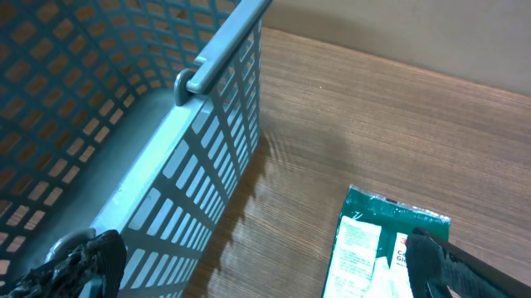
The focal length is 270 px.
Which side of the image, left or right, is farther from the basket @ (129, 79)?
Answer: Right
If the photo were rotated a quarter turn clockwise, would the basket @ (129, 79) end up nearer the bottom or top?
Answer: Top
